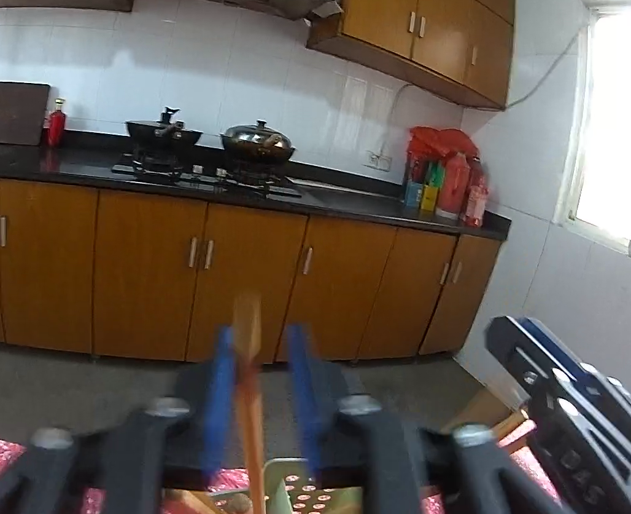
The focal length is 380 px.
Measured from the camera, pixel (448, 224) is one hundred seventy-five centimetres away.
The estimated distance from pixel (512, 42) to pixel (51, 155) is two hundred forty-eight centimetres.
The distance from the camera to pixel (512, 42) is one hundred seventy-six centimetres.
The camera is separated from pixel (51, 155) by one hundred twenty centimetres.
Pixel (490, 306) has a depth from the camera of one hundred ninety-six centimetres.
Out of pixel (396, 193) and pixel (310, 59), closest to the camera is pixel (310, 59).
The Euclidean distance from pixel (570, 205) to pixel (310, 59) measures one hundred fifty-three centimetres.
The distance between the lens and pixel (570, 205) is one hundred sixty-one centimetres.
